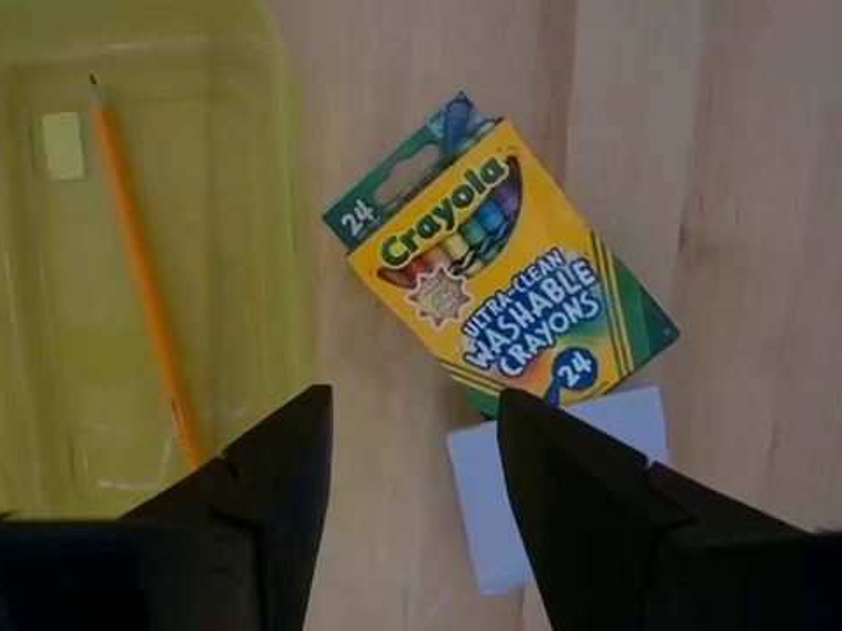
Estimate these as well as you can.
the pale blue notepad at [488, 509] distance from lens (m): 0.209
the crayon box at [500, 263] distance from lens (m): 0.197
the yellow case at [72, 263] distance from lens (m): 0.226
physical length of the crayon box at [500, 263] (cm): 11.7
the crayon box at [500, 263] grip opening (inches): 2.7
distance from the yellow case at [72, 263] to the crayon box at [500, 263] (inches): 6.6
